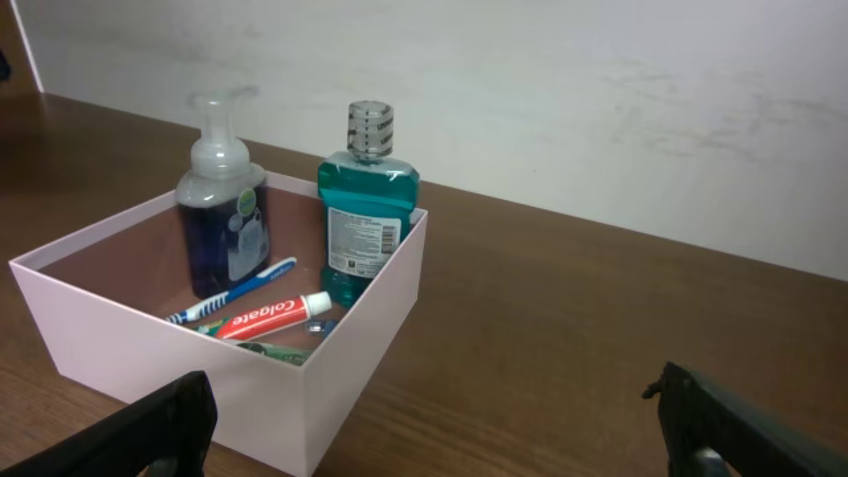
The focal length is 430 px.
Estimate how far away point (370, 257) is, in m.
0.346
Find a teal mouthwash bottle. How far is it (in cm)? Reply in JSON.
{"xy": [366, 180], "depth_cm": 31.6}
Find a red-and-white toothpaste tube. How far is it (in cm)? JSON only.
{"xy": [289, 312], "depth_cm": 34.4}
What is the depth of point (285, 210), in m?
0.391
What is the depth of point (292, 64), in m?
0.647
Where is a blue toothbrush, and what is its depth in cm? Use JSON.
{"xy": [213, 304], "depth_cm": 35.5}
